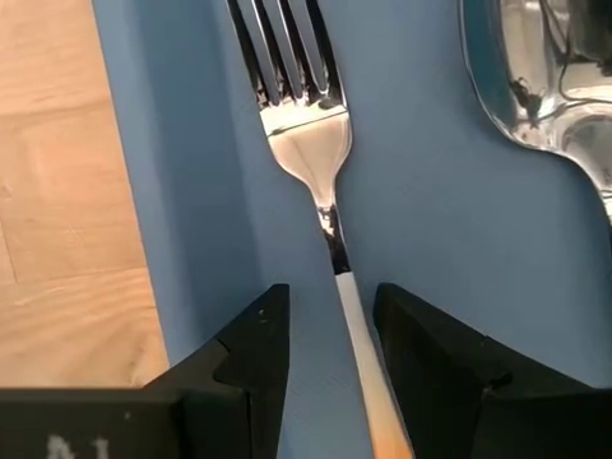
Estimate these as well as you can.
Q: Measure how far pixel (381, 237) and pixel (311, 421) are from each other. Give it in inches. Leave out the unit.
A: 2.2
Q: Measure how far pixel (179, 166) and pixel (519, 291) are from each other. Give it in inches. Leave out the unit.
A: 3.8
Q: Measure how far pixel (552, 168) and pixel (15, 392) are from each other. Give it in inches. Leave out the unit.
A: 4.6
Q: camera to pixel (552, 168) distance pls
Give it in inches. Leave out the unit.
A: 4.2
